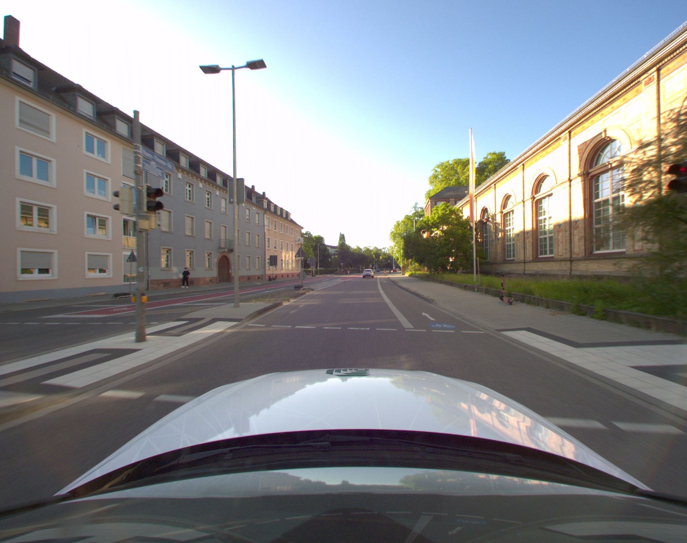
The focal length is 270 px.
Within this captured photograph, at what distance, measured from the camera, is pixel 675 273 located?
265 inches

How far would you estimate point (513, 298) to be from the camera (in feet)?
32.4

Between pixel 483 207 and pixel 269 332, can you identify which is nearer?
pixel 269 332

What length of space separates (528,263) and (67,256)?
31389 millimetres

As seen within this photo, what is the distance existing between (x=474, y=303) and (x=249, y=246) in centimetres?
3353

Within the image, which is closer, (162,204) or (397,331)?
(162,204)

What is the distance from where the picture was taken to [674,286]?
211 inches

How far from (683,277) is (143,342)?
468 inches

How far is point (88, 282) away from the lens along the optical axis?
17.5m

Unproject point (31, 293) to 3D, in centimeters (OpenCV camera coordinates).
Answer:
(-1709, 121, 1457)

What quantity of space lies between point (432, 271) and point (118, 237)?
88.0 feet

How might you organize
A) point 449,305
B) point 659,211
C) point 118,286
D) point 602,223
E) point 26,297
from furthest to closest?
1. point 118,286
2. point 26,297
3. point 449,305
4. point 602,223
5. point 659,211

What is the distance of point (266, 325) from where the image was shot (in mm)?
7222

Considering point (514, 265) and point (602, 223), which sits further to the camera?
point (514, 265)

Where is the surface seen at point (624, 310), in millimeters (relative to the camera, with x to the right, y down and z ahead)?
(6675, 921, 6303)

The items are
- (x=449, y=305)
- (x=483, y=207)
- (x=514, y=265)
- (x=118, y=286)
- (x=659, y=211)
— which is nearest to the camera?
(x=659, y=211)

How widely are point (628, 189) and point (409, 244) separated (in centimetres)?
2153

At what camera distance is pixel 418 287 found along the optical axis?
19.9m

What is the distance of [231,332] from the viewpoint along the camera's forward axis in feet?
21.2

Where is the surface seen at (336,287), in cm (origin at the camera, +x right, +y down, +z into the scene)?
(-62, 132, 2249)

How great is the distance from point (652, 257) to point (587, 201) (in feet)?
35.6

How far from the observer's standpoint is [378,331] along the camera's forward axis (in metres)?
6.46

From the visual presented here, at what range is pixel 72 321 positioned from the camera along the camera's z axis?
858 centimetres
